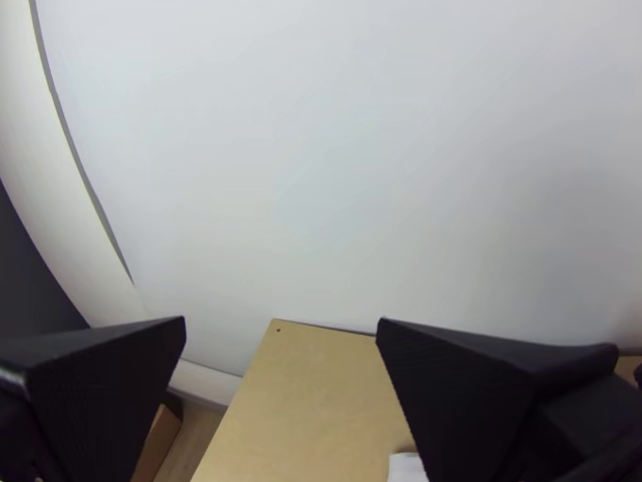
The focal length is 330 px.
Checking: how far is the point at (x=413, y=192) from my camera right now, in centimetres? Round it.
Close to 42 cm.

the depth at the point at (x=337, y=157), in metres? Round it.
0.42 m or so.

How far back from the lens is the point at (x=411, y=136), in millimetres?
That's 375 mm.

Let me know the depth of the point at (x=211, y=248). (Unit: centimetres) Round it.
It's about 59 cm away.

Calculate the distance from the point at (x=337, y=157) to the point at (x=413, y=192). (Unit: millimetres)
Roughly 110 mm in a straight line.

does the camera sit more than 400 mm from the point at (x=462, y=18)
No

